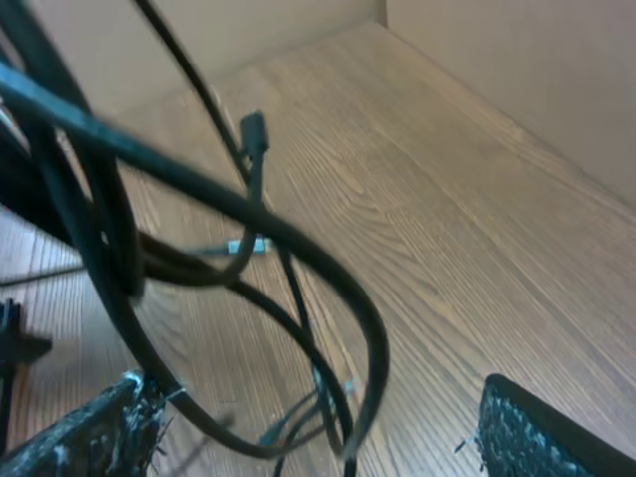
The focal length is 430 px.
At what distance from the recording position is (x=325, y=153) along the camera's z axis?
0.667 m

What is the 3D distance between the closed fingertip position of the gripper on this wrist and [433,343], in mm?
368

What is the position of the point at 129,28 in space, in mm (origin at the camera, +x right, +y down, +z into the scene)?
(-347, -386, 789)

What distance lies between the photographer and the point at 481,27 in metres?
0.620

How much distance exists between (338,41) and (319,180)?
0.427 metres

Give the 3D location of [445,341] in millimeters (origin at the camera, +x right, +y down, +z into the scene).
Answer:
(130, 105, 436)

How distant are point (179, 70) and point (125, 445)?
916mm

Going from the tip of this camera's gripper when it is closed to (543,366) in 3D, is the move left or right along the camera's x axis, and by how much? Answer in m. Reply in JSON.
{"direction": "right", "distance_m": 0.212}

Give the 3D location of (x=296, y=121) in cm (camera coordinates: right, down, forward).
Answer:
(-3.7, -20.2, 73.9)

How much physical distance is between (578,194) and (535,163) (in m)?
0.071

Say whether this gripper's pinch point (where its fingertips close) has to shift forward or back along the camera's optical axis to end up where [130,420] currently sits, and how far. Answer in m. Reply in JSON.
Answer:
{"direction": "back", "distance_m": 0.018}

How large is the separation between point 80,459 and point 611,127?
57.9 centimetres

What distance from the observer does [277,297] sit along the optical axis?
0.512 metres

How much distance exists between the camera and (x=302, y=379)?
440 mm

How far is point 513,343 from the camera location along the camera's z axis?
0.420 meters

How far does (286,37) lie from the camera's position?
0.912 meters

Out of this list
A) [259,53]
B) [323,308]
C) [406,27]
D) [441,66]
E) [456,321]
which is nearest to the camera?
[456,321]

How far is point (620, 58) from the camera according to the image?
437 millimetres

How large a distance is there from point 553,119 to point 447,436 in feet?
1.400

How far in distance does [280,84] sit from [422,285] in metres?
0.529

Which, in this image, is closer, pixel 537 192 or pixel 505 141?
pixel 537 192

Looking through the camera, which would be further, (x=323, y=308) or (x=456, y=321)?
(x=323, y=308)

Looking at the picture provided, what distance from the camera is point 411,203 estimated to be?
1.858ft

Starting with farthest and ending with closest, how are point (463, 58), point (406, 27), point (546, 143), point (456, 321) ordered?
1. point (406, 27)
2. point (463, 58)
3. point (546, 143)
4. point (456, 321)

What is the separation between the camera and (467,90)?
70.1 centimetres

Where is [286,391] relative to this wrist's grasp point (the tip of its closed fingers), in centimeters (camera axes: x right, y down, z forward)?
(-3.3, 12.0, 34.0)

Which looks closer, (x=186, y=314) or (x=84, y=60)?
(x=186, y=314)
